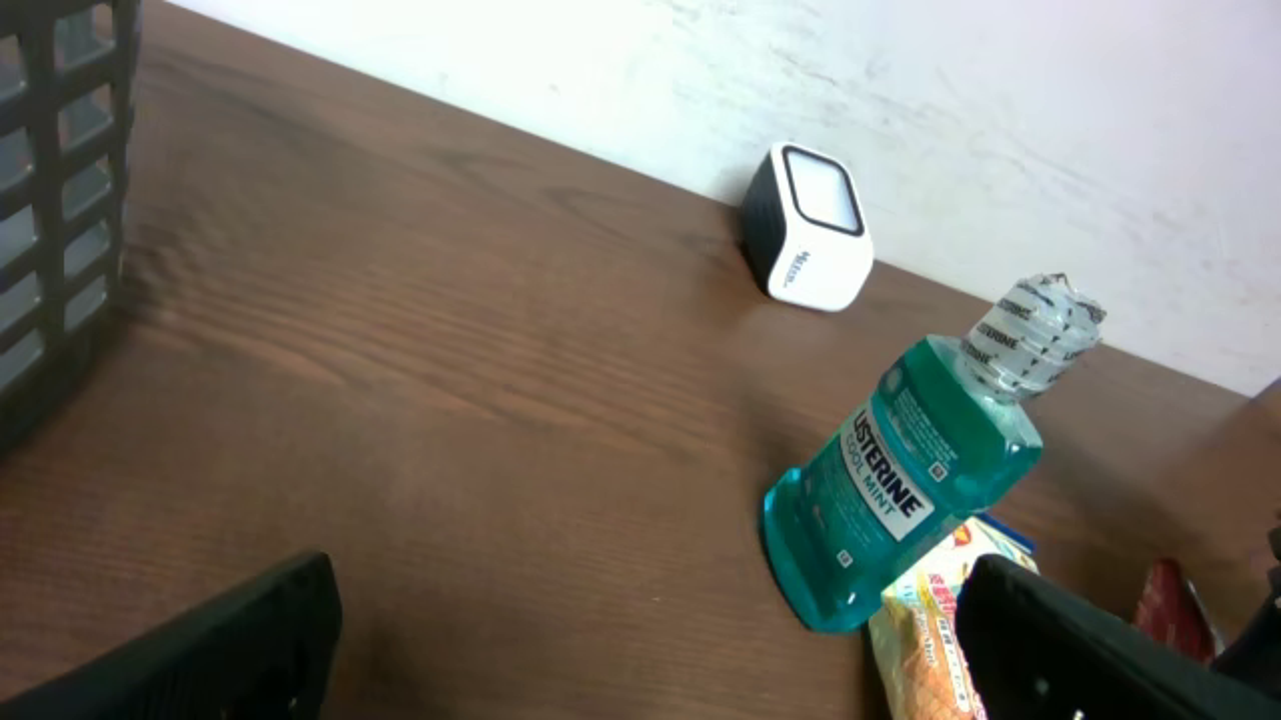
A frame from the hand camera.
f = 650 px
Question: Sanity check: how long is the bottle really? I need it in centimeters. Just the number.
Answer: 17.7

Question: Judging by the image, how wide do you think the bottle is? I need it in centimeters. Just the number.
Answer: 6.2

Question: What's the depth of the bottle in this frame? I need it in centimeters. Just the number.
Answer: 24.5

